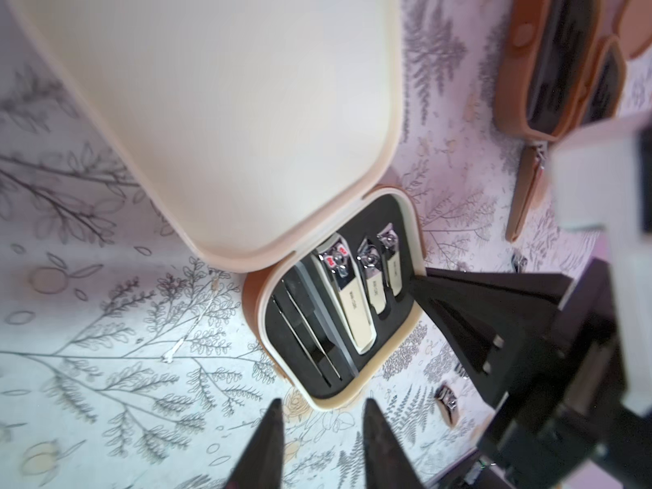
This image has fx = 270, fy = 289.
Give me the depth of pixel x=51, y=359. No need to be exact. Approximately 9 centimetres.
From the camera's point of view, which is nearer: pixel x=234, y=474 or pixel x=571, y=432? Pixel x=234, y=474.
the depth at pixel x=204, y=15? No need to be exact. Approximately 8 centimetres.
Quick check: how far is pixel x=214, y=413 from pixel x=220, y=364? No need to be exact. Approximately 3 centimetres.
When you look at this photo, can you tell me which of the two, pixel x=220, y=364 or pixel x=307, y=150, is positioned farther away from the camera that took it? Pixel x=220, y=364.
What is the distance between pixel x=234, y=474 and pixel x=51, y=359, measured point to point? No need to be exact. Approximately 8 centimetres.
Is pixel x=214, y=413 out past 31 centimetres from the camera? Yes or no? No.
